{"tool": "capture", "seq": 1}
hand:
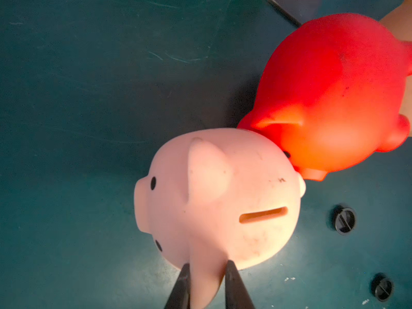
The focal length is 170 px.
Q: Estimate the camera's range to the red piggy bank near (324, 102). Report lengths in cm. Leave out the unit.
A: 10.9
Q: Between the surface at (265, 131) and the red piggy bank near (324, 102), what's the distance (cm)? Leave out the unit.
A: 4.0
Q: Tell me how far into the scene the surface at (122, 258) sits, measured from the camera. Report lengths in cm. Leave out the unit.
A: 17.5
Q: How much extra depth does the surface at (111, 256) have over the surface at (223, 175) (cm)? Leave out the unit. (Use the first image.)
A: 8.4
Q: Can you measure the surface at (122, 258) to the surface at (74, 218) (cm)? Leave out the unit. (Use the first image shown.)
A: 5.9
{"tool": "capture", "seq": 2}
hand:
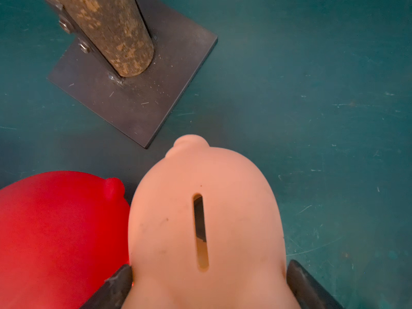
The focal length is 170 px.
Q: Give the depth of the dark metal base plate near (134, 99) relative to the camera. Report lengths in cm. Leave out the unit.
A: 18.9
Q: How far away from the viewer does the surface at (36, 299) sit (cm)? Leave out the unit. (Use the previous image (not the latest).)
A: 16.1
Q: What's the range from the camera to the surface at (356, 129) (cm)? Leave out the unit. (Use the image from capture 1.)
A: 10.9
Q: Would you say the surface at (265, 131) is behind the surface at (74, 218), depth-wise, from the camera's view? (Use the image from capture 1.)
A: nope
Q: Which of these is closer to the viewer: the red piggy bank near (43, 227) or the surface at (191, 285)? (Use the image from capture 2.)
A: surface at (191, 285)
